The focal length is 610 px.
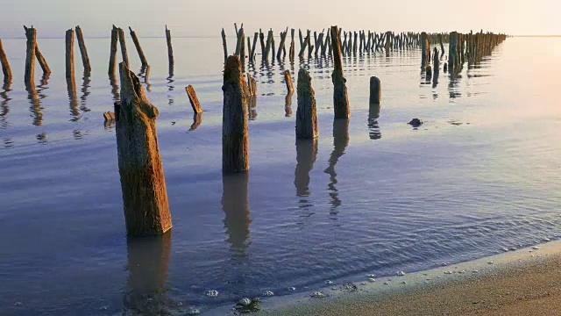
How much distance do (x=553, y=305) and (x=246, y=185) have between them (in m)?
4.29

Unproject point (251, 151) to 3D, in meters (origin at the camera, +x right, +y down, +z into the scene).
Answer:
(-0.47, -0.11, 9.73)

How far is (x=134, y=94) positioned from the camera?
5148 mm

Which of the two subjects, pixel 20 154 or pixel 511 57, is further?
pixel 511 57

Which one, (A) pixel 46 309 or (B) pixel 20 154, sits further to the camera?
(B) pixel 20 154

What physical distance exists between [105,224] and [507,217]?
3.85 meters

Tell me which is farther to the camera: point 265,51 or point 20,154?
point 265,51

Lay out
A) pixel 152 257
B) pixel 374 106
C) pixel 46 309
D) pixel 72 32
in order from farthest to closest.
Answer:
pixel 72 32, pixel 374 106, pixel 152 257, pixel 46 309

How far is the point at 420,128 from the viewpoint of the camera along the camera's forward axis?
11.8 m

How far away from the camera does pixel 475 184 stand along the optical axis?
23.3ft

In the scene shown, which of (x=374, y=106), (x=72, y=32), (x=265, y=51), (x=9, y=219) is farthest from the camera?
(x=265, y=51)

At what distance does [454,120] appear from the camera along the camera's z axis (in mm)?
12727

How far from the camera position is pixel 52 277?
183 inches

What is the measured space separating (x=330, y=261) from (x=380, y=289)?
675mm

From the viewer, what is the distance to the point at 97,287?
14.5 ft

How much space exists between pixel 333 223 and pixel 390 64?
32.3 metres

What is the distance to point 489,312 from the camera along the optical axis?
3641mm

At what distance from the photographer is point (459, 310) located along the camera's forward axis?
371cm

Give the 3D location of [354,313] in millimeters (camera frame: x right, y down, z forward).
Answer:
(457, 959, 3752)

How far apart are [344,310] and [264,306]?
0.53 metres

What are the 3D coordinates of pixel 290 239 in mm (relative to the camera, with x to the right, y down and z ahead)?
(89, 713, 5348)

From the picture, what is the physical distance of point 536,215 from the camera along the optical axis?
5.79m

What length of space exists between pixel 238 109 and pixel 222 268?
3.10m
